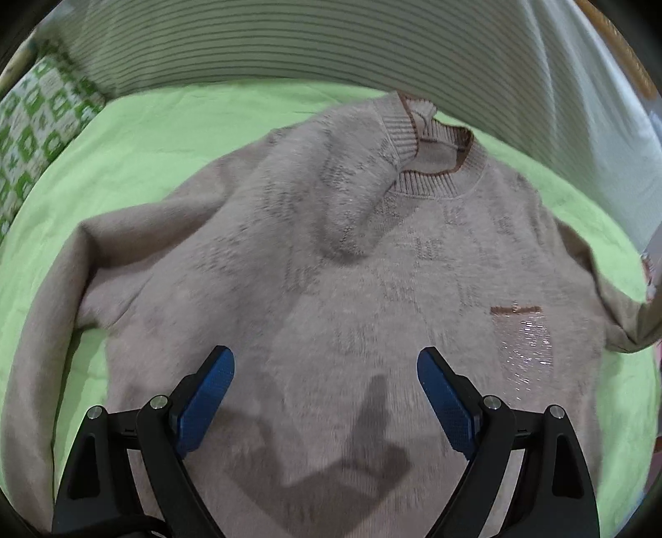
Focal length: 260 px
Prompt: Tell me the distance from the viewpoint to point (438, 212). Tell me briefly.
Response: About 0.216 meters.

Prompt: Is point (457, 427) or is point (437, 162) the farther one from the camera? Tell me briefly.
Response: Point (437, 162), I'd say.

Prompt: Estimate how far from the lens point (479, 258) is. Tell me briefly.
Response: 0.205 meters, roughly.

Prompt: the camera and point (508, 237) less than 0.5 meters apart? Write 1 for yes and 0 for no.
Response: 1

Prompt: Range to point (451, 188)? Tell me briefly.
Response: Point (451, 188) sits about 0.227 meters away.

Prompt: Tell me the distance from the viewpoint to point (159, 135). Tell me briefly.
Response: Depth: 0.238 meters.

